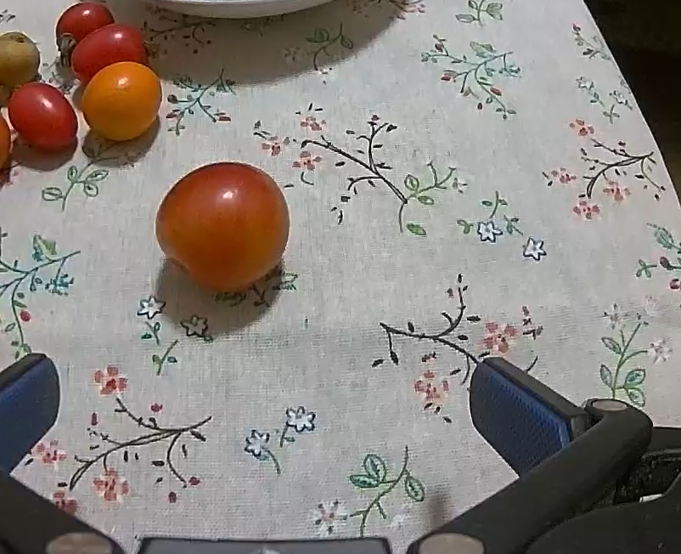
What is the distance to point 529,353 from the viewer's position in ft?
0.674

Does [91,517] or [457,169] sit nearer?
[91,517]

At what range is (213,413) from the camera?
19.3 cm

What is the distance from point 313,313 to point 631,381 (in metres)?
0.113

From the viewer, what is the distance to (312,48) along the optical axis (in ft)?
0.924

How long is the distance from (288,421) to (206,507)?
37mm

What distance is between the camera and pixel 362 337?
0.208 meters

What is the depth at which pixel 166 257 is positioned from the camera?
22.2 cm

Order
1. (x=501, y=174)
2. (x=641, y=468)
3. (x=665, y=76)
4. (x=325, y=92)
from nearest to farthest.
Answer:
(x=641, y=468)
(x=501, y=174)
(x=325, y=92)
(x=665, y=76)

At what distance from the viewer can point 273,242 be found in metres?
0.197

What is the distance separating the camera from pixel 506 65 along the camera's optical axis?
0.278 metres

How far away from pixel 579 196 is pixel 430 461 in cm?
12.1

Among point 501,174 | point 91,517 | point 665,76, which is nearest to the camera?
point 91,517

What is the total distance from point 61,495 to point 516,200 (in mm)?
191

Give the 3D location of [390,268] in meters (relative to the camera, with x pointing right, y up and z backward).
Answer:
(0.017, 0.003, -0.222)

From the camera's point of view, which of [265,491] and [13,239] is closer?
[265,491]

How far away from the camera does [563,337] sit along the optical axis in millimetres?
209

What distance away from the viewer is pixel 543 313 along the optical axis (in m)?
0.213

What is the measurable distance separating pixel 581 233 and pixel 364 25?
14.5 centimetres

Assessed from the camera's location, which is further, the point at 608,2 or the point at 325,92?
the point at 608,2

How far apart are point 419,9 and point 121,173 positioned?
171 millimetres

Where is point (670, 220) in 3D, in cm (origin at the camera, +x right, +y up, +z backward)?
(13.6, 2.0, -23.5)

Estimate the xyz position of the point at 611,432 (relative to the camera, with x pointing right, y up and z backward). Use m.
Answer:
(0.039, -0.023, -0.084)
